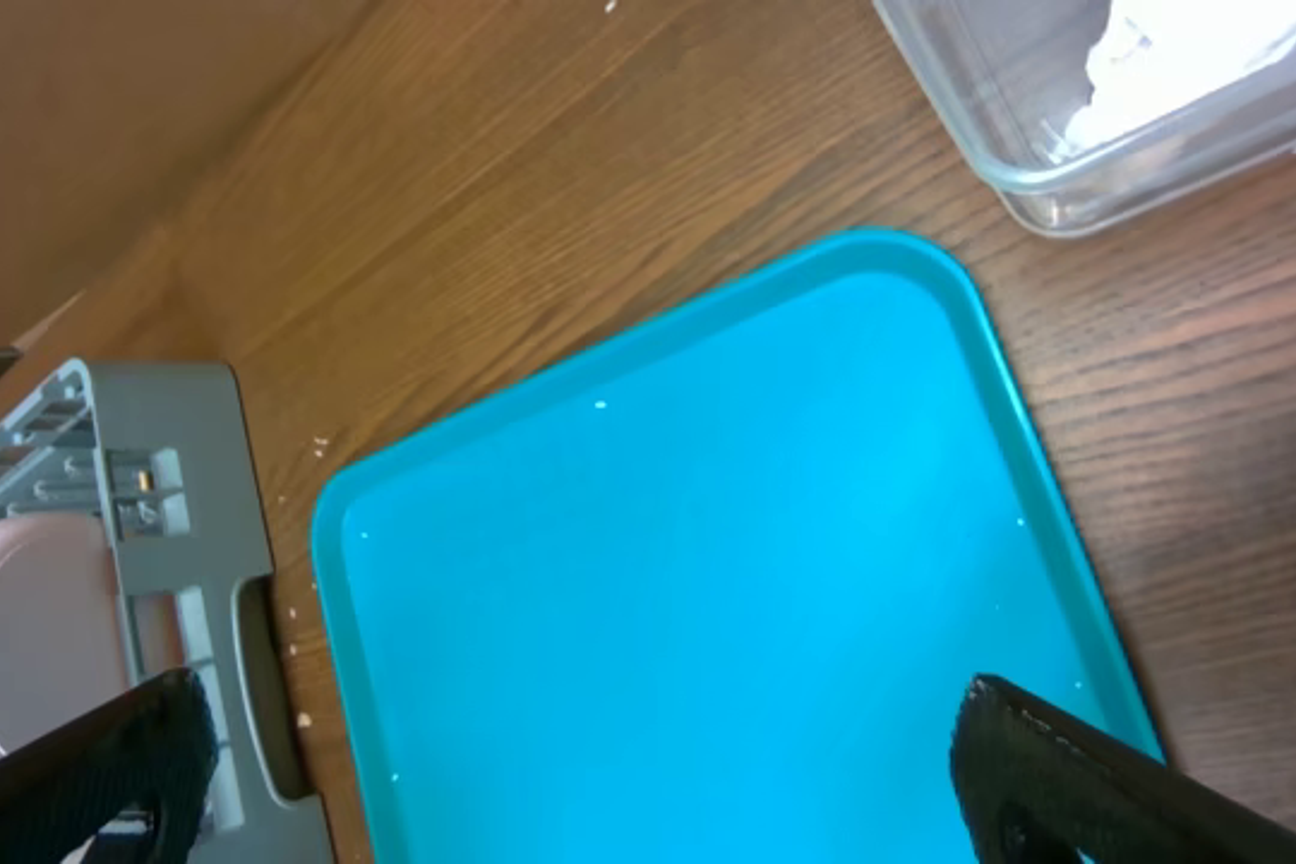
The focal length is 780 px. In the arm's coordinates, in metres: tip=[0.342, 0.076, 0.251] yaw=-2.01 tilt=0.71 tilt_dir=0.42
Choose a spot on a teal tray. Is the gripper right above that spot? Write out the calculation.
Teal tray: at (685, 572)
Going straight down, the gripper lands at: (932, 524)
Error right in the image ≈ -0.109 m
Error up in the image ≈ -0.030 m
Image right, in the arm's axes = (cos(yaw), sin(yaw)) = (cos(-2.01), sin(-2.01)) = (-0.425, -0.905)
Image up, in the arm's axes = (-sin(yaw), cos(yaw)) = (0.905, -0.425)
Move = error right × image right + error up × image up = -0.109 × (-0.425, -0.905) + (-0.030) × (0.905, -0.425) = (0.019, 0.111) m
Target = tip + move = (0.342, 0.076) + (0.019, 0.111) = (0.361, 0.187) m
Distance to move = √(0.019² + 0.111²) = 0.113 m
Lined up (within 0.02 m)? 0.113 ≥ 0.02, so no
